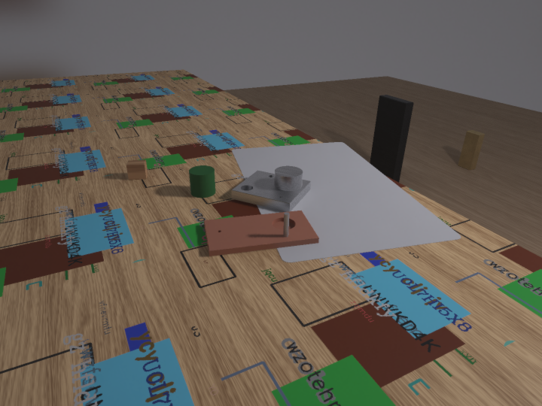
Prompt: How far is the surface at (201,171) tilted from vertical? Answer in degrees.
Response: 90 degrees.

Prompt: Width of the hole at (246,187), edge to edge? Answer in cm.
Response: 2.0 centimeters.

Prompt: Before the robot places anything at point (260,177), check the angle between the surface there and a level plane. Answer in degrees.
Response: 0 degrees.

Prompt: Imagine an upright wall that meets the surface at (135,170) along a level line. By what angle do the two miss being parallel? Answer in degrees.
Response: 0 degrees.

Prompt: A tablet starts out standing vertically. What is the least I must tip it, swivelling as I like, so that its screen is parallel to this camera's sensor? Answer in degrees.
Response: 28 degrees.

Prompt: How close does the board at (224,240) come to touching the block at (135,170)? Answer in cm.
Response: 19.5 centimeters.

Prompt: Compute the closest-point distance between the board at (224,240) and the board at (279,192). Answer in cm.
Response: 1.0 centimeters.

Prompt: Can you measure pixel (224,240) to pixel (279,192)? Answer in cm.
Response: 14.4 centimeters.

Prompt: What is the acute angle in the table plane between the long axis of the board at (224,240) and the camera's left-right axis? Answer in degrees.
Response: 13 degrees.

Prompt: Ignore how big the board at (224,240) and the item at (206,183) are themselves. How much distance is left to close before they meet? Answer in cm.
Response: 8.5 centimeters.

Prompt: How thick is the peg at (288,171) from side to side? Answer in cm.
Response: 4.4 centimeters.

